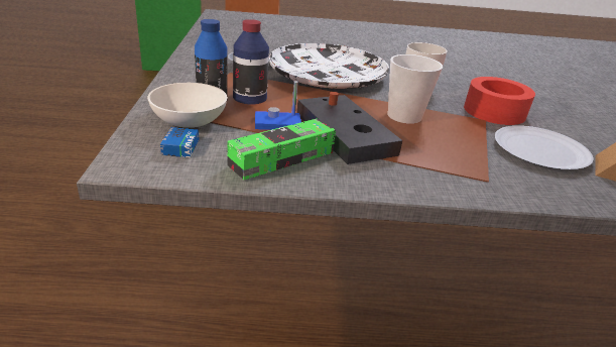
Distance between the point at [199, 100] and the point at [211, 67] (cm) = 5.8
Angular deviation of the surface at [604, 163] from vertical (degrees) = 32
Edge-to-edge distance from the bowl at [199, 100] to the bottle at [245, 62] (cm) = 5.2
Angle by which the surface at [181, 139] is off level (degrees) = 0
